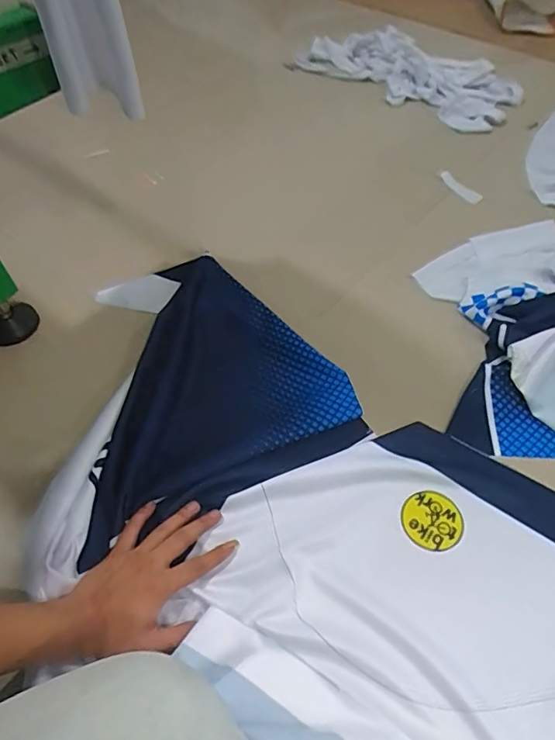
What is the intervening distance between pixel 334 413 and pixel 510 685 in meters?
0.330

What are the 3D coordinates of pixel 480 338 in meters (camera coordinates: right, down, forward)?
(0.280, -0.043, 0.700)

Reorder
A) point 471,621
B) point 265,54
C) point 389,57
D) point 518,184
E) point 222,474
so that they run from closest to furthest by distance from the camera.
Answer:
point 471,621 → point 222,474 → point 518,184 → point 389,57 → point 265,54

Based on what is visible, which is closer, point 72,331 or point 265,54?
point 72,331

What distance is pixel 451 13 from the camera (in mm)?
1288

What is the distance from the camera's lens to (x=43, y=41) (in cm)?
56.3

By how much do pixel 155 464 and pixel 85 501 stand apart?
0.089 meters

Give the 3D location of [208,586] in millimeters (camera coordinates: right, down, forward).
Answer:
(-73, 229, 535)

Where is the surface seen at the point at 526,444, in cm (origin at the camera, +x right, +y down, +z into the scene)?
(30.4, 9.0, 61.8)

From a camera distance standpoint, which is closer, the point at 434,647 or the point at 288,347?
the point at 434,647

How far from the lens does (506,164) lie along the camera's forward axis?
2.962 feet

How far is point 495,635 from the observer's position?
507 mm

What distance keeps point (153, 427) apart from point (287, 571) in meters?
0.247

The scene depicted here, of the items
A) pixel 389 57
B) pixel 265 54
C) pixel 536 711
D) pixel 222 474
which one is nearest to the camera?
pixel 536 711

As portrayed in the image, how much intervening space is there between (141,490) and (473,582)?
382mm

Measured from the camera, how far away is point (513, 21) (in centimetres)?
116.8

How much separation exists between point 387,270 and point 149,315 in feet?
1.211

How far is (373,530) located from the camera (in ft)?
1.839

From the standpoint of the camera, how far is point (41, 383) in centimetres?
70.7

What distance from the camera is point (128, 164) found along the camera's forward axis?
3.878 feet

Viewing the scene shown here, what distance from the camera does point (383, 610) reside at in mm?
521

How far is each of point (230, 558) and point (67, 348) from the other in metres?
0.400

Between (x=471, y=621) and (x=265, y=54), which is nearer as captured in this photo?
(x=471, y=621)
